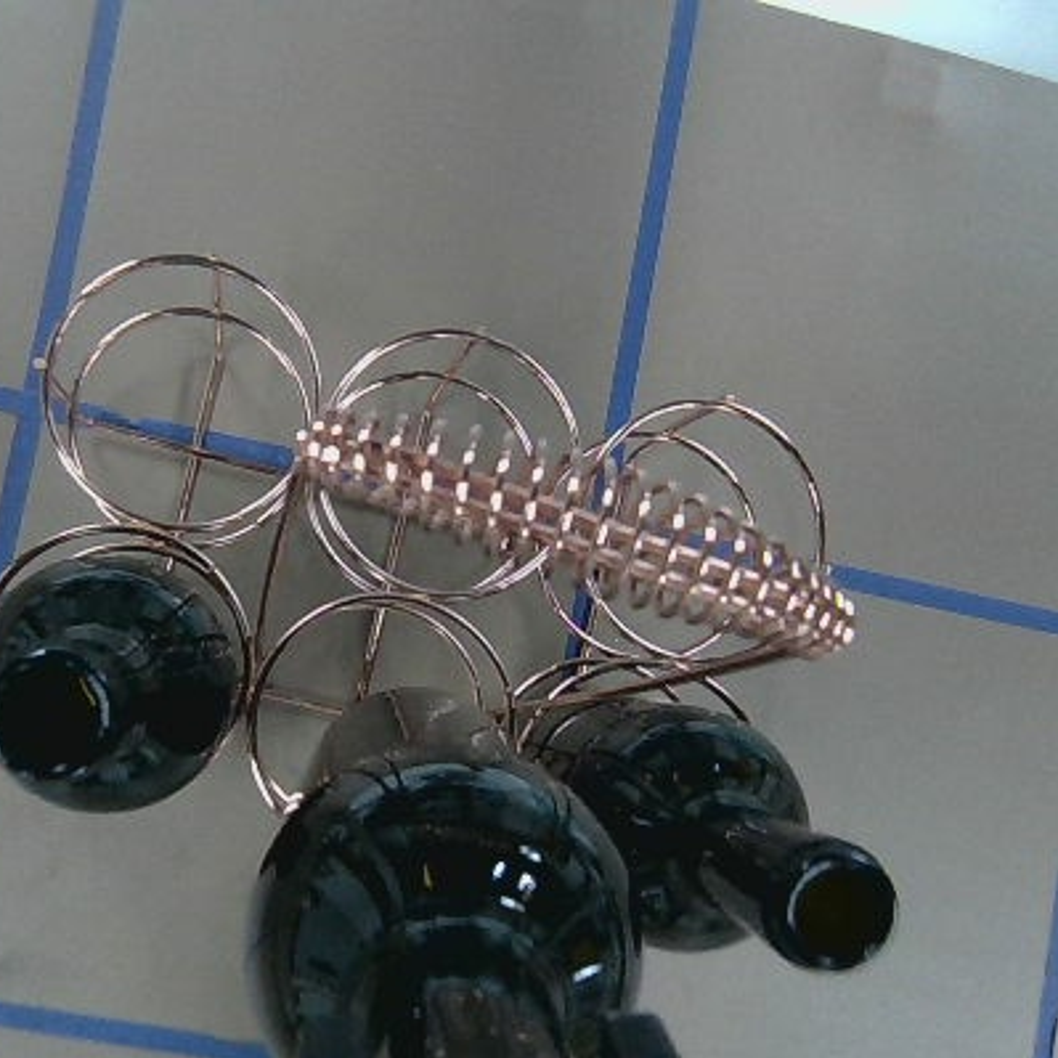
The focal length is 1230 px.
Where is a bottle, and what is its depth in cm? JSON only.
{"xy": [104, 669], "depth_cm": 24.1}
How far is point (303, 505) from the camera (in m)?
0.496
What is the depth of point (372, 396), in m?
0.501
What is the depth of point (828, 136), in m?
0.528
